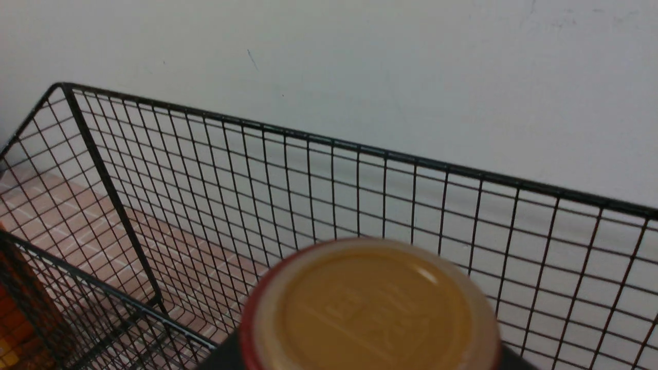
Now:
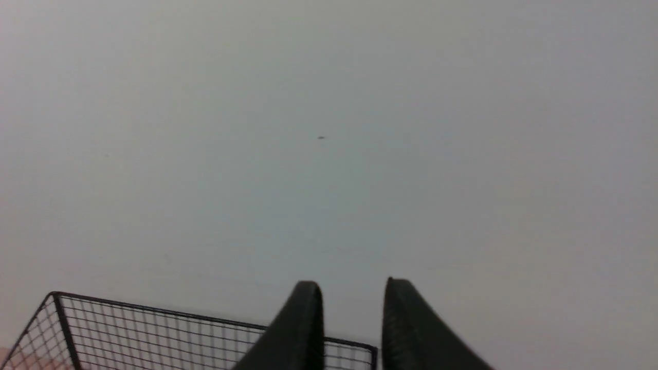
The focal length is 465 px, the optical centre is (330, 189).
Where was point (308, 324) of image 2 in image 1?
on the gripper
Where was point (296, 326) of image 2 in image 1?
on the gripper
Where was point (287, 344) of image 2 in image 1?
on the gripper
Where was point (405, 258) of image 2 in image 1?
out of view
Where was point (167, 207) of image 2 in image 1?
out of view
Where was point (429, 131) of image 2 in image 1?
out of view
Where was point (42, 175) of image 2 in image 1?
out of view
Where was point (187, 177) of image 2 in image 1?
out of view
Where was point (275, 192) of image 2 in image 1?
out of view
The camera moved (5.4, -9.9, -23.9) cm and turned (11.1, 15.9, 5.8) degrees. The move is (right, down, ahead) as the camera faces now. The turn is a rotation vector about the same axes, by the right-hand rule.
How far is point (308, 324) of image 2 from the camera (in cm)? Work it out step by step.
Match in image 1: it moves with the camera, so can't triangulate
Depth ~ 9.1 cm
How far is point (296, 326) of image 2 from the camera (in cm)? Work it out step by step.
Match in image 1: it moves with the camera, so can't triangulate
Depth ~ 9.0 cm
